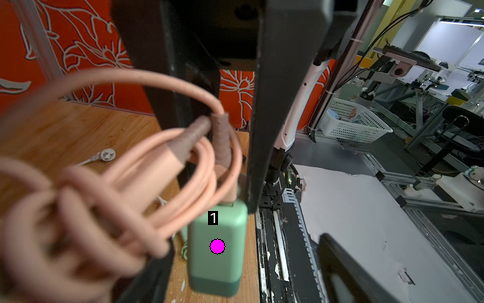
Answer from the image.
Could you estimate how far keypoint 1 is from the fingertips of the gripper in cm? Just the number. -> 2.8
